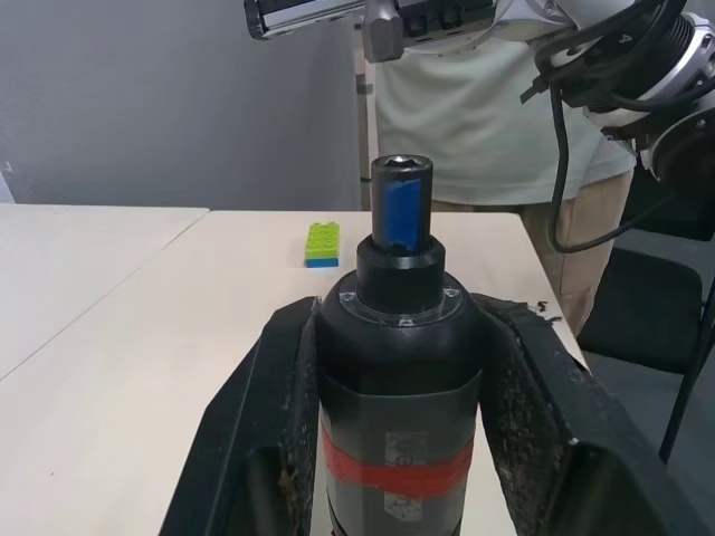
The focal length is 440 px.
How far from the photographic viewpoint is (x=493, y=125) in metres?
0.653

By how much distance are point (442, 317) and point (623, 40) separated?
21.5 cm

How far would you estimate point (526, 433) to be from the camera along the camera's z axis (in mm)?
68

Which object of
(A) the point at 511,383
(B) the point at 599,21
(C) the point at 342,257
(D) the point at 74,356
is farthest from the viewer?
(C) the point at 342,257

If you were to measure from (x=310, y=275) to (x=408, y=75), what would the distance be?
40.3cm

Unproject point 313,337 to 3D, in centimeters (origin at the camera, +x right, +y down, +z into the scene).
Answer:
(-0.9, 1.3, 8.4)

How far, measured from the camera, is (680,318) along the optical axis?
0.906 m

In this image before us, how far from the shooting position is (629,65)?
21.7 cm

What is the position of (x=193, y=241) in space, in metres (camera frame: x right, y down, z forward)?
(-0.190, -0.032, 0.511)

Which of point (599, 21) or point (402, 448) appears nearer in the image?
point (402, 448)

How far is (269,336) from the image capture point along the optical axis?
3.05 inches

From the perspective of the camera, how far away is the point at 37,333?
353mm

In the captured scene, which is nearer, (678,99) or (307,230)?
(678,99)

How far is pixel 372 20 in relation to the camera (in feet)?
0.480

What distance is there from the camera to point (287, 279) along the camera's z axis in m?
0.422

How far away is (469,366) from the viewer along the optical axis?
80mm

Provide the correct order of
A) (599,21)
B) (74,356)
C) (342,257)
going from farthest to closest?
1. (342,257)
2. (74,356)
3. (599,21)

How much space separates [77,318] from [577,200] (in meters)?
0.692

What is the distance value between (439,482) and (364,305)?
0.040 m

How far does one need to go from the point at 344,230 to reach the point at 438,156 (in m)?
0.242

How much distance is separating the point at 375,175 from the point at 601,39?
0.691 feet

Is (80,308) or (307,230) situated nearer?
(80,308)

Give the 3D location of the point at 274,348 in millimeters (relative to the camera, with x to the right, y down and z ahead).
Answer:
(-14, 13, 74)
